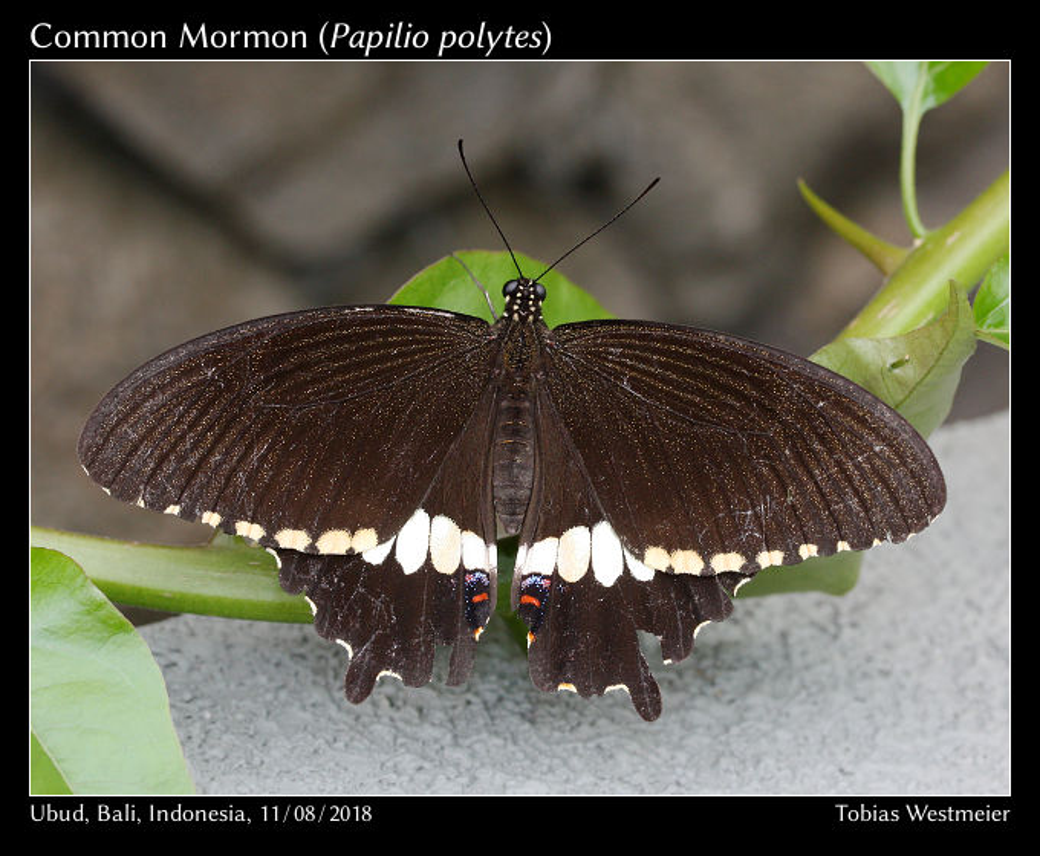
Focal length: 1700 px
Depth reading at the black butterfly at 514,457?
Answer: 0.18 metres
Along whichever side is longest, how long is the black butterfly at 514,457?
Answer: 0.09 metres
